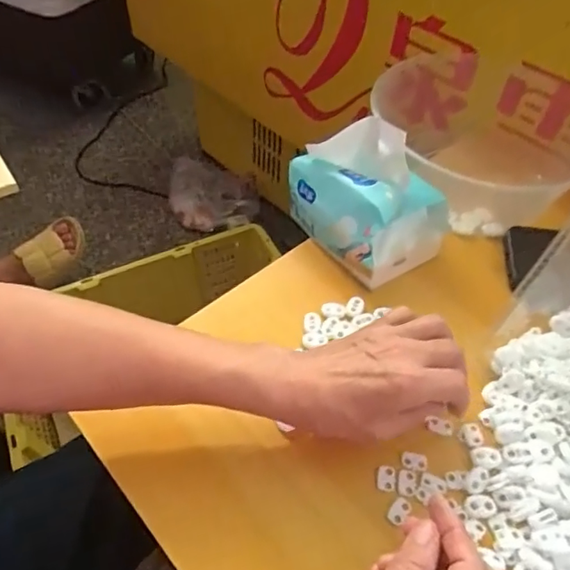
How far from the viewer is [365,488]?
0.37 metres

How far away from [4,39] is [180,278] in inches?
37.60

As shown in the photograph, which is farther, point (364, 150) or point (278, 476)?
point (364, 150)

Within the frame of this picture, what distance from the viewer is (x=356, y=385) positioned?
13.12 inches

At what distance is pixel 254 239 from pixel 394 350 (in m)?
0.60

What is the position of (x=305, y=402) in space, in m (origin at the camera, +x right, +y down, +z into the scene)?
(0.013, 0.078, 0.334)

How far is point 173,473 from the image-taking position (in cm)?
37.5

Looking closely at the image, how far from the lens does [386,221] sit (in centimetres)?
44.1

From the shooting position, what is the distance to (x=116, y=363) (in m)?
0.32

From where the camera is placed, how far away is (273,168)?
122.3cm

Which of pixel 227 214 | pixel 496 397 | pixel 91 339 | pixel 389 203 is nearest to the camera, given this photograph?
pixel 91 339

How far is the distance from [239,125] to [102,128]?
0.41m

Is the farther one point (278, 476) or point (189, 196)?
point (189, 196)

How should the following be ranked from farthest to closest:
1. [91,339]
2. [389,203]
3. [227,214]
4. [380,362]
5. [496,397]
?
1. [227,214]
2. [389,203]
3. [496,397]
4. [380,362]
5. [91,339]

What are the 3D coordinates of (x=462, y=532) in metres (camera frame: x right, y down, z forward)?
(0.103, 0.144, 0.292)

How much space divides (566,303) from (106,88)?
54.00 inches

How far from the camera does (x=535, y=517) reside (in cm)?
34.5

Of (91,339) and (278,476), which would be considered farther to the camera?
(278,476)

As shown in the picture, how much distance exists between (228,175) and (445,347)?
3.291ft

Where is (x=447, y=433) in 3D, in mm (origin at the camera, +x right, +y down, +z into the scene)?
(128, 116, 395)

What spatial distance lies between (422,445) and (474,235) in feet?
0.79

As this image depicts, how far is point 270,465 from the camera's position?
375mm

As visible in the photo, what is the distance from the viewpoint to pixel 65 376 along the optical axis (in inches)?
12.22
